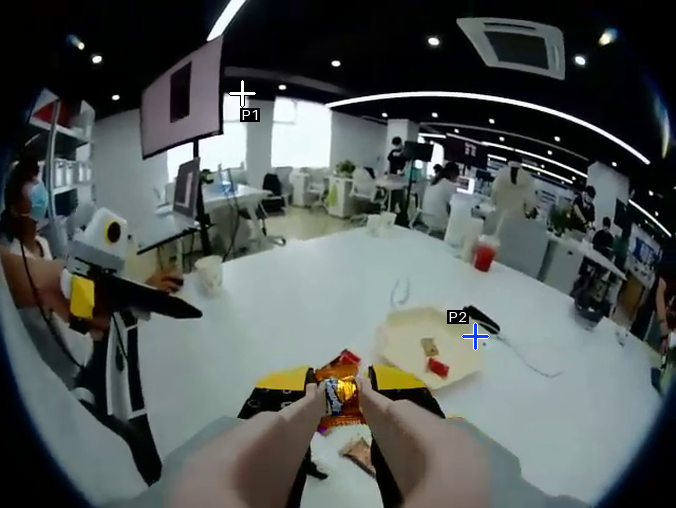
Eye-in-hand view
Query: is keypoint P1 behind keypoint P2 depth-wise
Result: yes
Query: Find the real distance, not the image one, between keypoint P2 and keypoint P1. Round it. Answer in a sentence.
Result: The vector from keypoint P2 to keypoint P1 has a length of 5.38 m.
